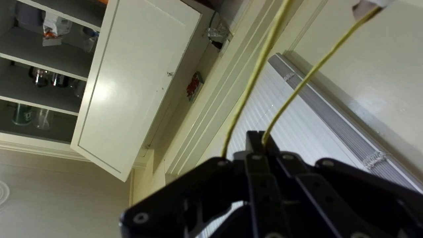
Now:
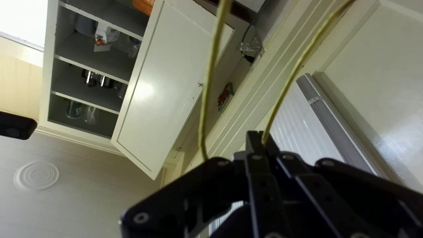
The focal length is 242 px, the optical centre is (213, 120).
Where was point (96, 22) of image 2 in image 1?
[43, 12]
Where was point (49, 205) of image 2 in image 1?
[1, 227]
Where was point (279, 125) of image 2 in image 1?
[255, 106]
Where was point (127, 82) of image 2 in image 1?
[85, 78]
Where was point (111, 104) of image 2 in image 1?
[67, 105]
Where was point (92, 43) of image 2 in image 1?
[40, 36]
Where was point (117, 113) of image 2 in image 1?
[76, 114]
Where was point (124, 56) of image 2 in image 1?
[79, 50]
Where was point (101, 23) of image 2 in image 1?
[49, 12]
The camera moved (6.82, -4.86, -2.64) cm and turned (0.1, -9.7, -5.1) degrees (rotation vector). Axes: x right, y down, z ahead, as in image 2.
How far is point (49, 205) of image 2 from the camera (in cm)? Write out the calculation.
Same point in image 1: (1, 227)
Lens distortion: small
With the camera's turn undone = (1, 227) rotated by (-0.1, 9.7, 5.1) degrees = (57, 199)
Parallax in x = 57 − 49 = 8 px, too small to triangulate
Depth by eye ≈ 161.9 cm
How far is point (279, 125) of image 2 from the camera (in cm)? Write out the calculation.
Same point in image 1: (255, 106)
Lens distortion: small
With the camera's turn undone = (255, 106) rotated by (-0.1, 9.7, 5.1) degrees = (300, 112)
Parallax in x = 300 − 279 = 21 px
Pixels from centre = 300 − 213 = 87 px
Depth = (focal length × move right − pixels from centre × move ahead) / parallax = (242 × 6.82 − 87 × (-2.64)) / 21 = (1650.44 − (-229.68)) / 21 = 1880.12 / 21 = 89.5 cm
